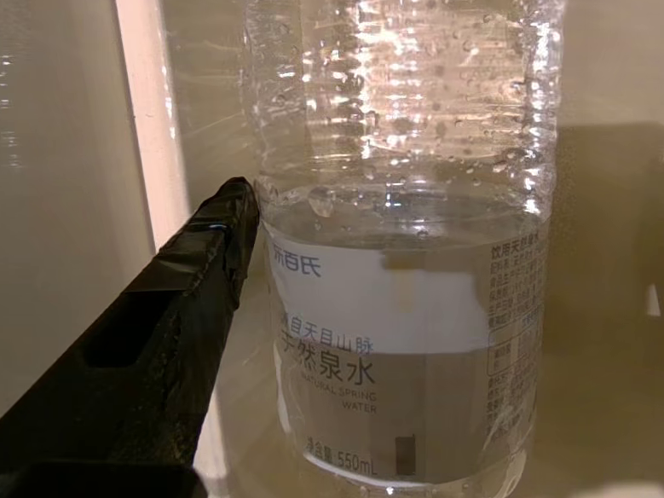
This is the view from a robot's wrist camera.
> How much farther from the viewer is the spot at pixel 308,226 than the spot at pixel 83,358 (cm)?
around 3.0 centimeters
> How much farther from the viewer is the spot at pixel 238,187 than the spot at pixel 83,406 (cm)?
around 5.9 centimeters
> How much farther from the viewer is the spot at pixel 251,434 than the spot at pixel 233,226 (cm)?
around 5.2 centimeters
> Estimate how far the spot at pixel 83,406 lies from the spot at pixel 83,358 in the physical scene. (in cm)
around 1.0 centimeters
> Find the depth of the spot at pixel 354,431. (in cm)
around 12.0 centimeters
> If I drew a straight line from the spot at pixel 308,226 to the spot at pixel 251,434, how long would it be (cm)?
around 8.6 centimeters
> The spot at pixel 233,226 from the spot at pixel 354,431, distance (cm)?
around 5.1 centimeters
